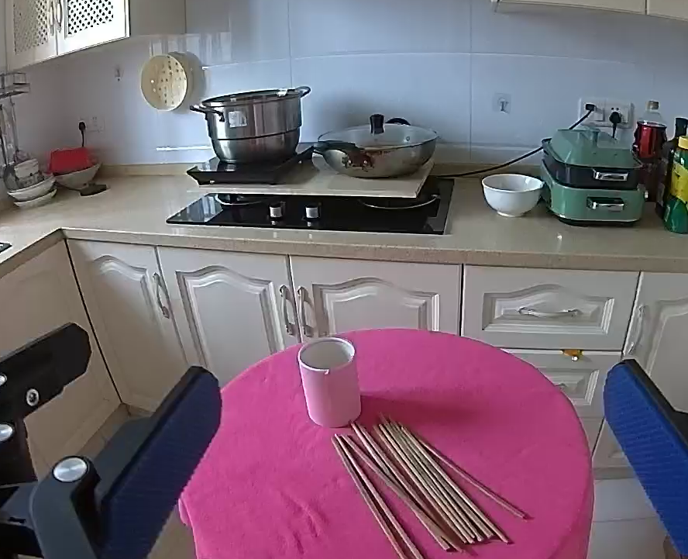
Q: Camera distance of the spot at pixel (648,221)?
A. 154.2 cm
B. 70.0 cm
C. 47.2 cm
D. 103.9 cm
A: D.
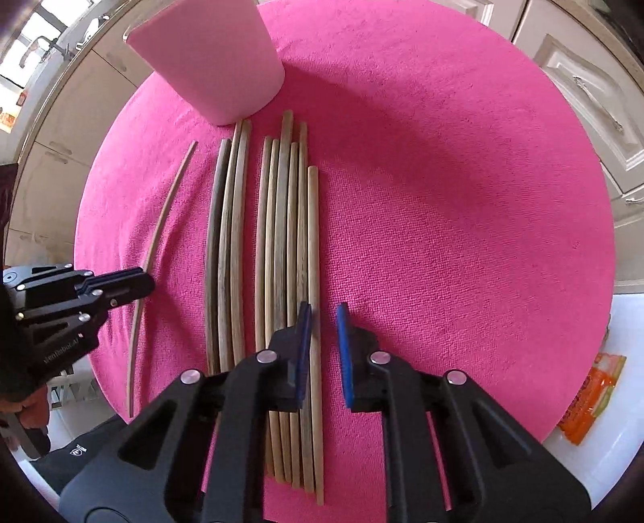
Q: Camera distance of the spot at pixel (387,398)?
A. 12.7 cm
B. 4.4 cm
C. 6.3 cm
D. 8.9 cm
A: C.
